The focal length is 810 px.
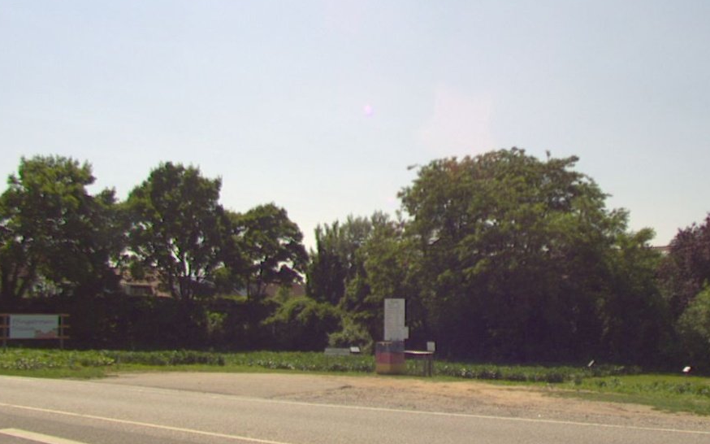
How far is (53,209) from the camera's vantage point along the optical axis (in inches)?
2265

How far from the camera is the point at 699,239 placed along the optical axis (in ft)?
162

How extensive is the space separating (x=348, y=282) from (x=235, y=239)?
464 inches

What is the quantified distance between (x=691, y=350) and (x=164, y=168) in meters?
42.8

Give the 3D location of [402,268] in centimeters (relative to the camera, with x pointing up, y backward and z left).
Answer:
(-307, -5413, -328)

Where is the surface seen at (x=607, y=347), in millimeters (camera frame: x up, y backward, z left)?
(-7708, -50061, -16049)

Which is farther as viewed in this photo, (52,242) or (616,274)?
(52,242)

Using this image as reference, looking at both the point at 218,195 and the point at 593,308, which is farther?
the point at 218,195

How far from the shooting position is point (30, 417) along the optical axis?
11.4 meters

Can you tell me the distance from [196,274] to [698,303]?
121 ft

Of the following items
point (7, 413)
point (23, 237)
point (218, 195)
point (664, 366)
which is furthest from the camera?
point (218, 195)

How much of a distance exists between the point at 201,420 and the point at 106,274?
53976 mm

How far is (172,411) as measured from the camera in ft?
39.9

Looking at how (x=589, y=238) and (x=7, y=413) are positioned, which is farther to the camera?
(x=589, y=238)

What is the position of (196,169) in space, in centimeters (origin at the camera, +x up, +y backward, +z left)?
(408, -6813, 1287)

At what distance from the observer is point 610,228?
5000 cm

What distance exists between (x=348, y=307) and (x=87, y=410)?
5840 cm

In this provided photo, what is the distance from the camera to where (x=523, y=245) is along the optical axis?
4991cm

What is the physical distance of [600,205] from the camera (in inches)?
2373

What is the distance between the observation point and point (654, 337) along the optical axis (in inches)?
1869

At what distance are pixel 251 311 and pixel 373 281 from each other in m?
25.7

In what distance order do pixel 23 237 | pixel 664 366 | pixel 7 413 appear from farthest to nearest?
pixel 23 237 > pixel 664 366 > pixel 7 413

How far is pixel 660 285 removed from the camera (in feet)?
167
